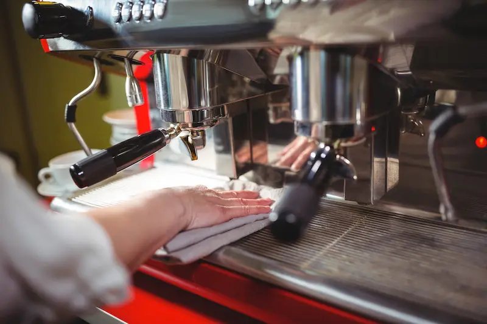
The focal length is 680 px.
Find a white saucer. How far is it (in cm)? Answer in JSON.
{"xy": [50, 189], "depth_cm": 113.8}
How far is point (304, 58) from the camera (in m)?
0.714
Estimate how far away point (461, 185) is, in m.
0.856
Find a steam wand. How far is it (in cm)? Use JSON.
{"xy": [74, 105], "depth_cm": 100.1}
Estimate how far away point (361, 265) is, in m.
0.764
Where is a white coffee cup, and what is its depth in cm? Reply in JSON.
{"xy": [62, 171], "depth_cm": 112.6}
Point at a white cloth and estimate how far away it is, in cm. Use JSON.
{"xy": [218, 232], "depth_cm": 83.0}
